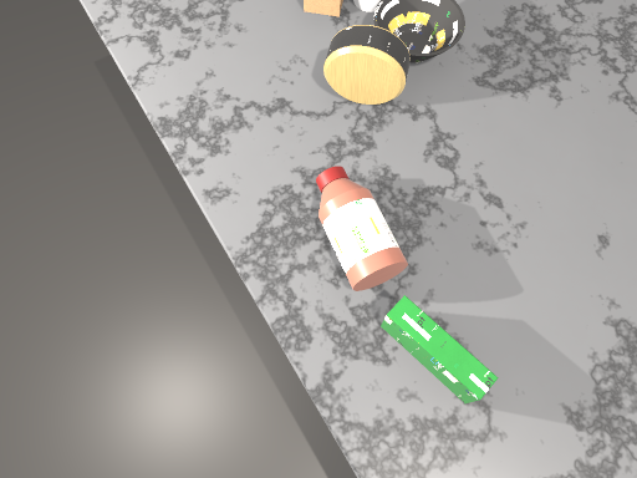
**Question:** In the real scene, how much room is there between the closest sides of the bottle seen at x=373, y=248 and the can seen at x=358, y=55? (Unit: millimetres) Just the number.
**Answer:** 97

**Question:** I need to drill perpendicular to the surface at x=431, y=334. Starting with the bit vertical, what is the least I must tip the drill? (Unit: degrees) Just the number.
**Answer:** 0

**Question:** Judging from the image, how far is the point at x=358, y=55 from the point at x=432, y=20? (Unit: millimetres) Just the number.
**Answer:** 146

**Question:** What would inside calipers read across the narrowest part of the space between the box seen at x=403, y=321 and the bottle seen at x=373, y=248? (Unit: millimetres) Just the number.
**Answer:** 27

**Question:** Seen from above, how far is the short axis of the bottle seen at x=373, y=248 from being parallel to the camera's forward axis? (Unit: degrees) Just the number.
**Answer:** 67

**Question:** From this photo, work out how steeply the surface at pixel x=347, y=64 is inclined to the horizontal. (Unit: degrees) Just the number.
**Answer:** 90

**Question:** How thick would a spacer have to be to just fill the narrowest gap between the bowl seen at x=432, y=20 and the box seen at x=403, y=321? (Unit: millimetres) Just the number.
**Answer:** 259

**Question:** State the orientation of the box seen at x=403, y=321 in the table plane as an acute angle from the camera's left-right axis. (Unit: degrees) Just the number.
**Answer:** 44

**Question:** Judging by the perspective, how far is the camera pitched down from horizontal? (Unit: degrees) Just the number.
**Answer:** 68

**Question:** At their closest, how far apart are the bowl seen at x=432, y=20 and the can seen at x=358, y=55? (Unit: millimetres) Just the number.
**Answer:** 8

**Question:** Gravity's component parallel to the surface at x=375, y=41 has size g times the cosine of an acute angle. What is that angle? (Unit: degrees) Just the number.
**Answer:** 83

